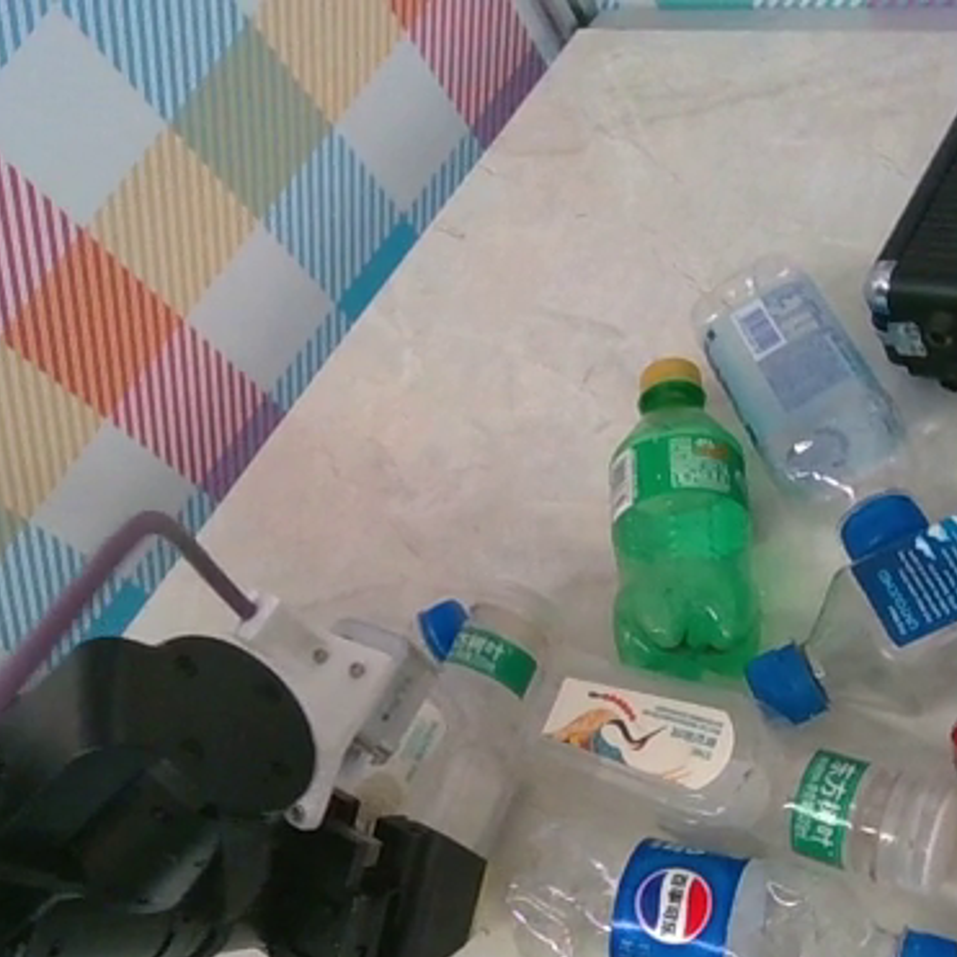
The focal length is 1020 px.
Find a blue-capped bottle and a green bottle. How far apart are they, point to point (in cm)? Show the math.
Blue-capped bottle: at (710, 929), depth ≈ 34.2 cm
Green bottle: at (682, 522), depth ≈ 42.4 cm
Gap across the image ≈ 14.6 cm
Depth gap = 42.4 - 34.2 = 8.2 cm
Total distance = √(gap across the image² + depth gap²) = √(14.6² + 8.2²) = 16.7 cm
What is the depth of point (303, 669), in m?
0.364
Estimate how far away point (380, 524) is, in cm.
60.8
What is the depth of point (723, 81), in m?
0.625
